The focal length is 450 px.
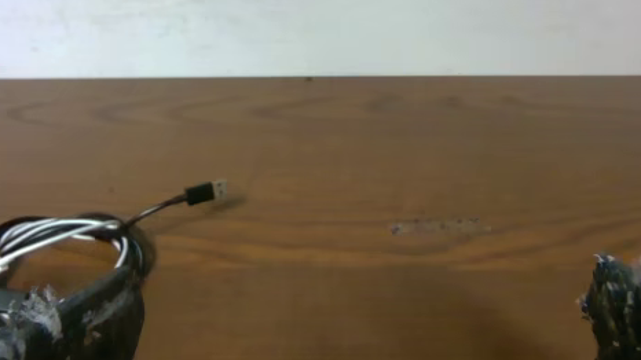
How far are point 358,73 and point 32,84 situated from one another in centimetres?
45.6

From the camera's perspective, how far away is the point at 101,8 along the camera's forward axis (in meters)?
0.596

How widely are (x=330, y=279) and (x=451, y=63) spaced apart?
1.279 feet

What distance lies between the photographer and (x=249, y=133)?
0.498 m

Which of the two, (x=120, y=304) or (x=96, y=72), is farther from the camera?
(x=96, y=72)

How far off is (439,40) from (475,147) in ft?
0.645

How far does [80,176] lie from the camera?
0.448 m

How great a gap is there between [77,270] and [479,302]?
29.0 cm

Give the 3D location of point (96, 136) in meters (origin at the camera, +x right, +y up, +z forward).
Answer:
(-0.247, 0.049, 0.511)

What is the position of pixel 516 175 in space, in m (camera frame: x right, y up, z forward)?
(0.184, 0.004, 0.406)

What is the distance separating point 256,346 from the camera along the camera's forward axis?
0.930 ft

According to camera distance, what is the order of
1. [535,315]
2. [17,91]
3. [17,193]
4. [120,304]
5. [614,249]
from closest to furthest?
[120,304] < [535,315] < [614,249] < [17,193] < [17,91]

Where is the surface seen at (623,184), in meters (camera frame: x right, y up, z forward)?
(0.276, -0.005, 0.384)

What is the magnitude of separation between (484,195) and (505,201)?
0.059ft

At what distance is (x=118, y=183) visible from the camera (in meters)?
0.436

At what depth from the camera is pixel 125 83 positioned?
2.077 feet

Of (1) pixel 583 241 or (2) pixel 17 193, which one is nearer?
(1) pixel 583 241

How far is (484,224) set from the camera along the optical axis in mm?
355

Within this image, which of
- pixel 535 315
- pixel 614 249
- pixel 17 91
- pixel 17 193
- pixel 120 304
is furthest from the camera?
pixel 17 91

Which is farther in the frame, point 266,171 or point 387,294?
point 266,171

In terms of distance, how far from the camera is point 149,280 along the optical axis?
33.3 cm

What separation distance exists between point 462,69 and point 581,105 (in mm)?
157

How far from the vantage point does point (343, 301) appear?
12.04 inches
